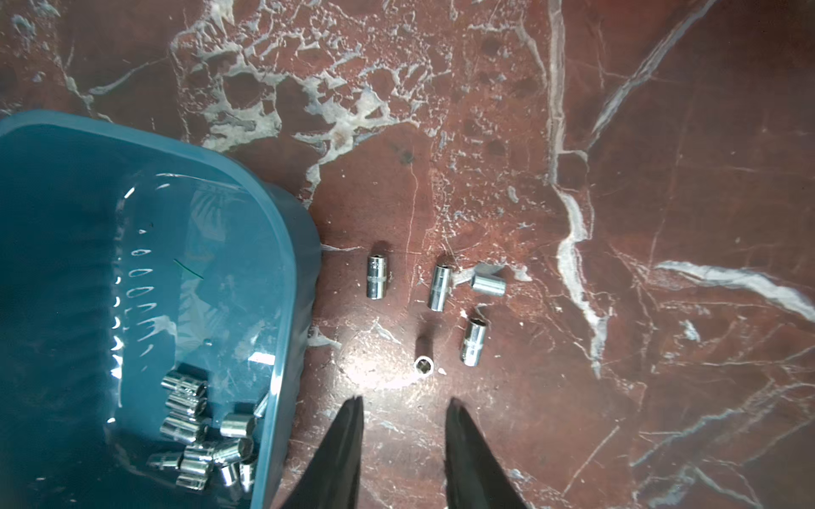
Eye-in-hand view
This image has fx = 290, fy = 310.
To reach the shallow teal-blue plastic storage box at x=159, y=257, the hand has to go left.
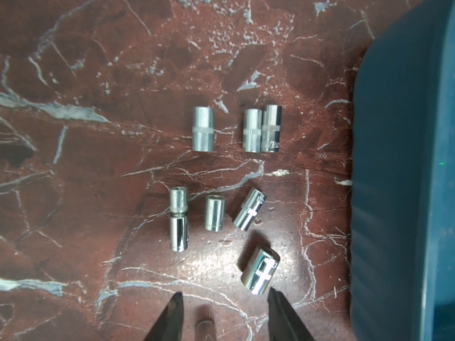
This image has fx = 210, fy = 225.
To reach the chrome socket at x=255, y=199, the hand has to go right.
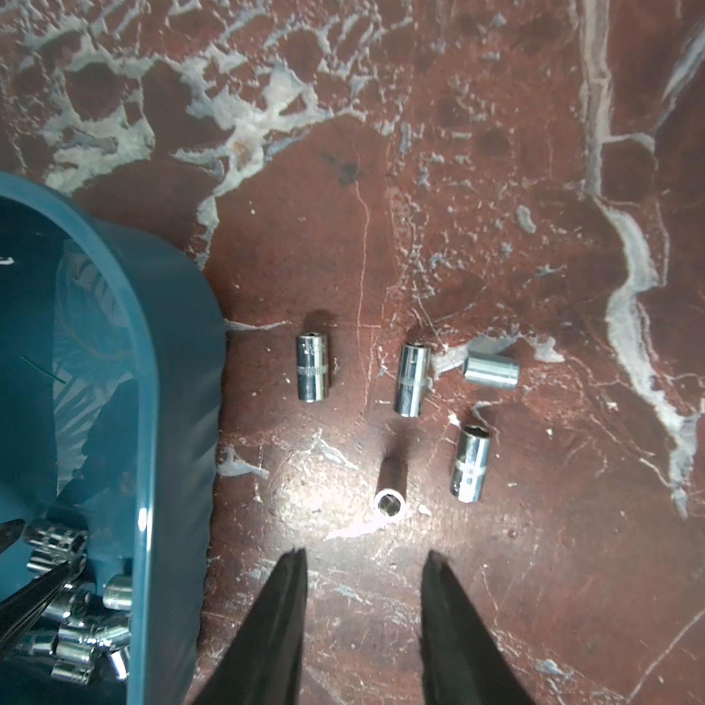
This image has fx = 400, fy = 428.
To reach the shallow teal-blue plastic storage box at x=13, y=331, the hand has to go left.
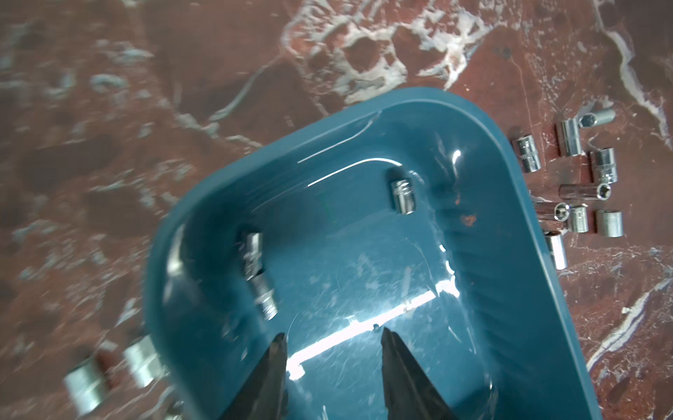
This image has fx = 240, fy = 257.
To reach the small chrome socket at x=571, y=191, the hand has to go right.
